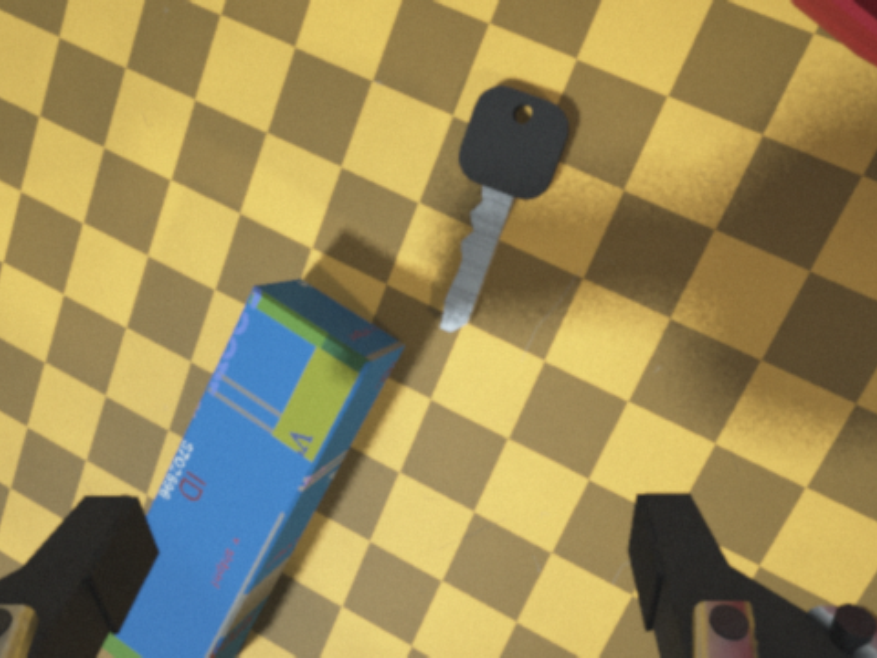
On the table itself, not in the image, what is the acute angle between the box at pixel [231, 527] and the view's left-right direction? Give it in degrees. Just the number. 61
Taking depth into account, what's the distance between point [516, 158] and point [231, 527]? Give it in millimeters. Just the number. 100
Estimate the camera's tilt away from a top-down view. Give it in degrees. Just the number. 20
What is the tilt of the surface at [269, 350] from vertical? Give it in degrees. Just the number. 90
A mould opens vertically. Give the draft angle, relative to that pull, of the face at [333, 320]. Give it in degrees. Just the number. 0
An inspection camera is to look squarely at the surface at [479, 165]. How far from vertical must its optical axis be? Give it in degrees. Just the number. 0
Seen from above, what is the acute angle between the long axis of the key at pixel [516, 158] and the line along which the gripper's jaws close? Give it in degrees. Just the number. 69
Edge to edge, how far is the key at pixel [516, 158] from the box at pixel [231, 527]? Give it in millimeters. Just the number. 10
